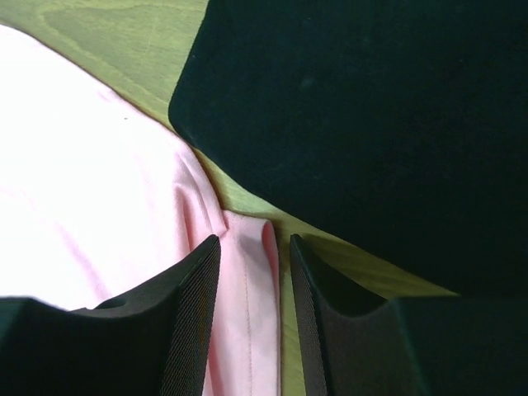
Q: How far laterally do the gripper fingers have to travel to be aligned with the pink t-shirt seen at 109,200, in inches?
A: Left by 3.9 inches.
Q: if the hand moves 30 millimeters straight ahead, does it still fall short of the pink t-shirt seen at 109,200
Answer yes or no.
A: Yes.
